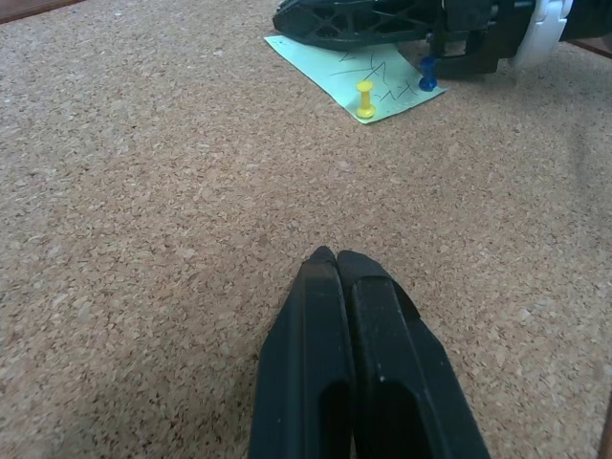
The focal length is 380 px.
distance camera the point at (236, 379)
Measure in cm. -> 8.7 cm.
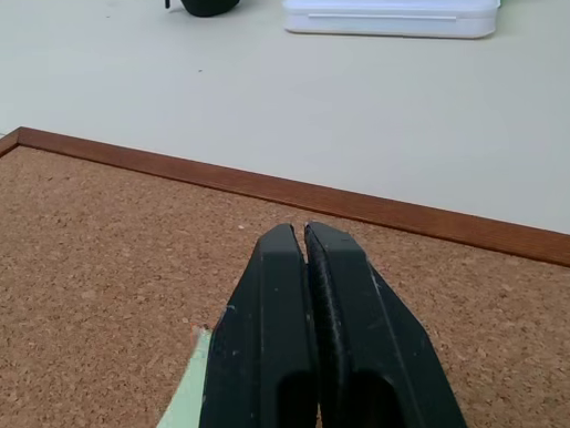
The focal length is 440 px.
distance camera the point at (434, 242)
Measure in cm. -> 19.3 cm.
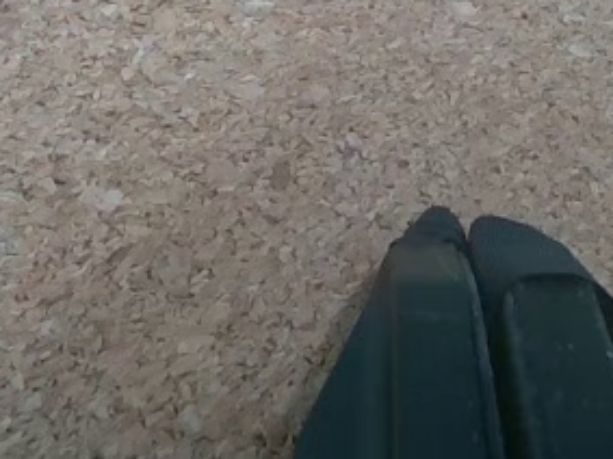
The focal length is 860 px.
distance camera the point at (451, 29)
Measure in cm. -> 12.7 cm.
